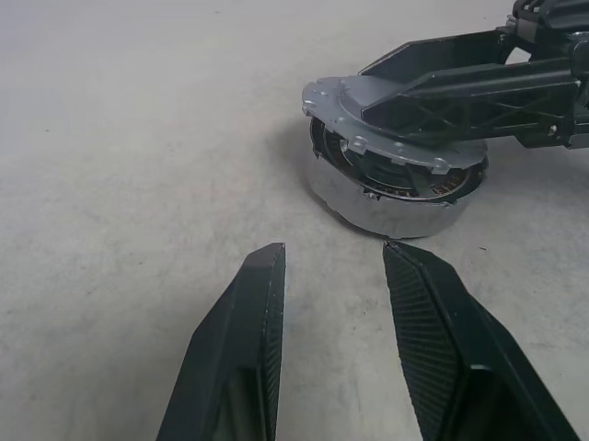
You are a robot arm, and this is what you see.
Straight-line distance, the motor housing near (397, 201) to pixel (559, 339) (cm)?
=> 8.4
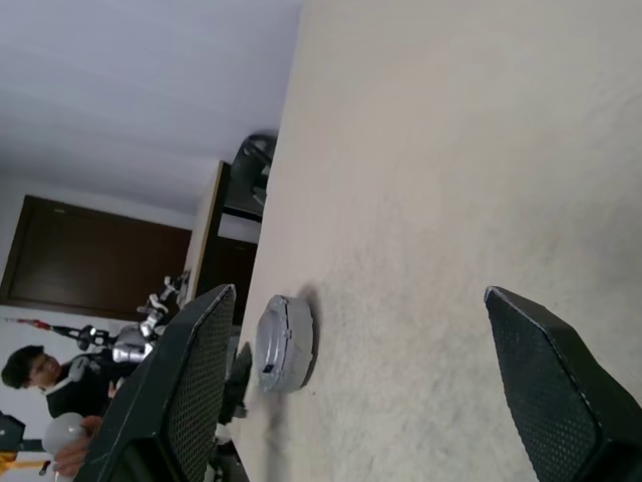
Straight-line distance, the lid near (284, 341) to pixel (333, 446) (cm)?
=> 9.8
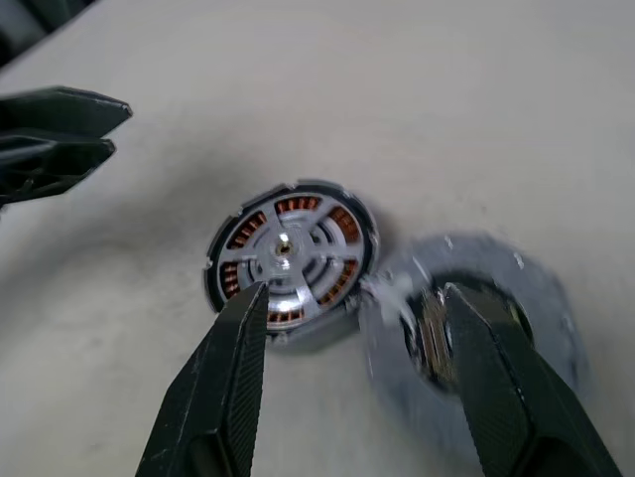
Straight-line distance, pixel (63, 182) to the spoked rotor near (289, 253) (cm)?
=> 9.5
